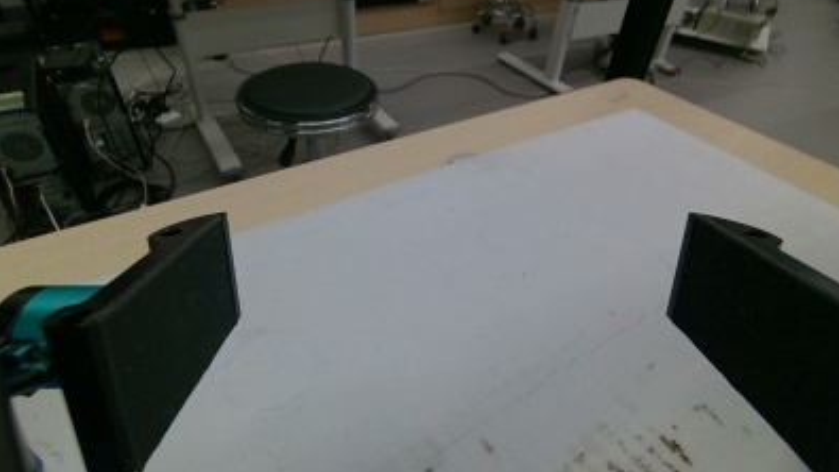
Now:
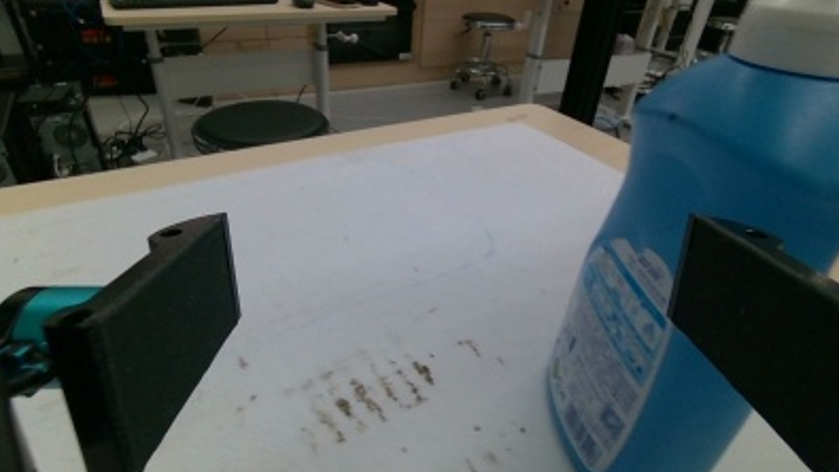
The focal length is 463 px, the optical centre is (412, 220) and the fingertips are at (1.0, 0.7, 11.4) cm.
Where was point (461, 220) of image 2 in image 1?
[630, 244]
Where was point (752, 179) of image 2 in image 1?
out of view
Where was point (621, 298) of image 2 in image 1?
out of view
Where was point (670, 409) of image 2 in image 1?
out of view
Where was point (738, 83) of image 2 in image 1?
out of view
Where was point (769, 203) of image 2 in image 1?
out of view
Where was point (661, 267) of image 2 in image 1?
out of view
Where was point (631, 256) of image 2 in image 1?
out of view
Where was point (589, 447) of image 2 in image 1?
out of view
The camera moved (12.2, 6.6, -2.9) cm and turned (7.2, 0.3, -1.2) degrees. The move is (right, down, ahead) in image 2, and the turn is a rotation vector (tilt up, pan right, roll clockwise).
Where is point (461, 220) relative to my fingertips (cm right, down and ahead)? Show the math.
In image 1: (630, 244)
Lens distortion: small
Corrected for the turn = (630, 244) rotated by (-7.2, -0.3, 1.2) degrees = (629, 308)
Shift in x = 629 - 461 = 168 px
Pixels from centre = 629 - 412 = 217 px
Depth = (focal length * move right - pixels from centre * move ahead) / shift = (463 * 12.2 - 217 * (-2.9)) / 168 = (5648.6 - (-629.3)) / 168 = 6277.9 / 168 = 37.4 cm
Right of the camera = (x - centre x) * depth / focal length = (461 - 412) * 37.4 / 463 = 4.0 cm
Down from the camera = (y - centre y) * depth / focal length = (220 - 220) * 37.4 / 463 = 0.0 cm
Offset = (right, down, depth) - fingertips = (4.0, 0.0, 37.4) - (1.0, 0.7, 11.4) = (3.0, -0.7, 26.0) cm
Between the fingers? no
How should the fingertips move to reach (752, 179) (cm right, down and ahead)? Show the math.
In image 1: out of view, so can't triangulate
Depth by eye ≈ 12.0 cm
Right of the camera = (x - centre x) * depth / focal length = (752 - 412) * 12.0 / 463 = 8.8 cm
Down from the camera = (y - centre y) * depth / focal length = (179 - 220) * 12.0 / 463 = -1.1 cm
Offset = (right, down, depth) - fingertips = (8.8, -1.1, 12.0) - (1.0, 0.7, 11.4) = (7.8, -1.8, 0.6) cm
Between the fingers? no
